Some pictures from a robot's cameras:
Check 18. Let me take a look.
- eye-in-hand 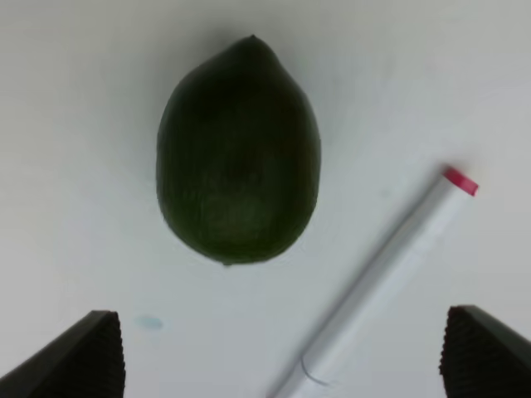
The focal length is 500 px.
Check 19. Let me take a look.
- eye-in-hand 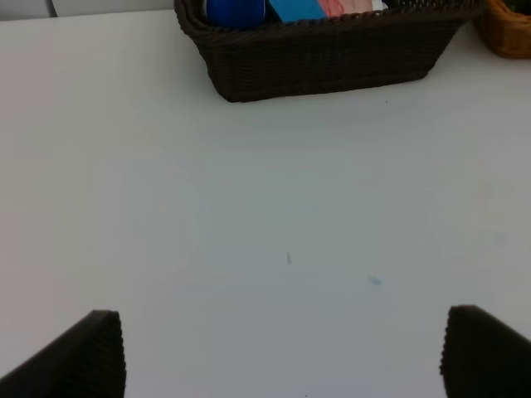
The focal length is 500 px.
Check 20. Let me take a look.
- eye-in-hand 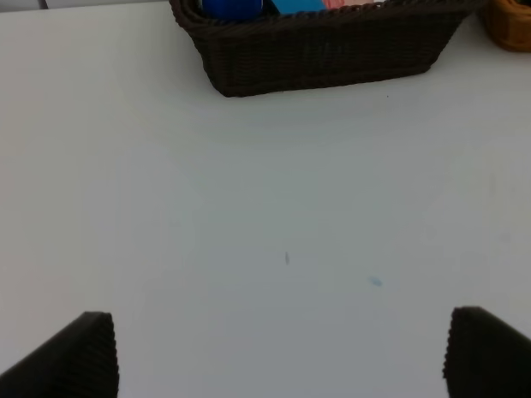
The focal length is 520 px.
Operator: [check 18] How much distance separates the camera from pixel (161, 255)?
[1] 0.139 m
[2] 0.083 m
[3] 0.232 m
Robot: 3
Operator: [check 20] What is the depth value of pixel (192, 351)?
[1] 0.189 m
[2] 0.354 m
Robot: 2
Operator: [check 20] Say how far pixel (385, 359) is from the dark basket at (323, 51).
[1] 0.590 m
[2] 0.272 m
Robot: 2
